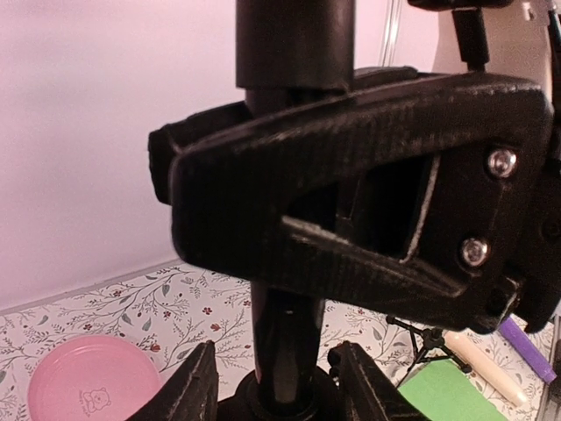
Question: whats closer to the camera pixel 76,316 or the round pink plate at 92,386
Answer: the round pink plate at 92,386

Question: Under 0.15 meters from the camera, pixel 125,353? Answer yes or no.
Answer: no

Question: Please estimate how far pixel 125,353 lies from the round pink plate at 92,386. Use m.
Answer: approx. 0.074 meters

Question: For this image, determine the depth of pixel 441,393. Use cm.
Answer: approx. 35.9 centimeters

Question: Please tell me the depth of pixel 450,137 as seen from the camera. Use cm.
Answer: approx. 4.6 centimeters

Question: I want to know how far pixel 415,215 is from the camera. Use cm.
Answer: approx. 6.9 centimeters

